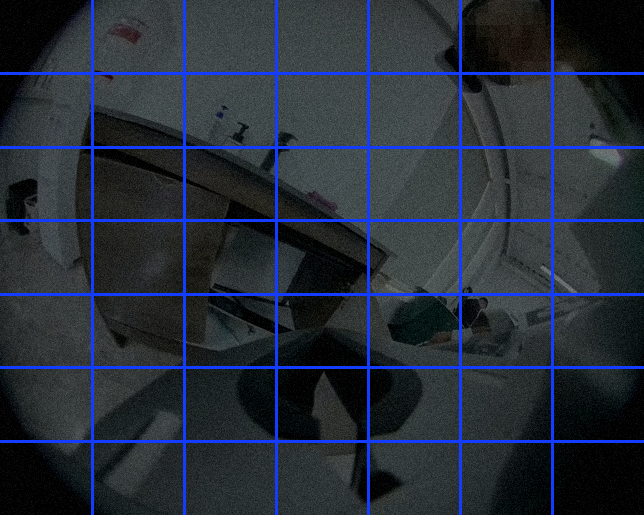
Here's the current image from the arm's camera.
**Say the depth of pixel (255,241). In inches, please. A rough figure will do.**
Roughly 28 in

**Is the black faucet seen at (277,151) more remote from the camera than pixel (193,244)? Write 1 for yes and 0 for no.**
1

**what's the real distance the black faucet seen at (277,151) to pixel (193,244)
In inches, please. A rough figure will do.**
Roughly 19 in

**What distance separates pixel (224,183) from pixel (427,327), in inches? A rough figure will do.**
Roughly 59 in

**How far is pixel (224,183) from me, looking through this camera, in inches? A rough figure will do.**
Roughly 8 in

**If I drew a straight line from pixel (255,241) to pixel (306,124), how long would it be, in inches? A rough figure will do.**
Roughly 23 in

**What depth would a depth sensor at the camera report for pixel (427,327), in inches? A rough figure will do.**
Roughly 41 in

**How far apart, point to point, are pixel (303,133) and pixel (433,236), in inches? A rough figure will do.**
Roughly 60 in

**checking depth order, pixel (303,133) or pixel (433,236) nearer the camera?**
Pixel (303,133)

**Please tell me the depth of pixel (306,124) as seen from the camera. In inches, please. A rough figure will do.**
Roughly 21 in

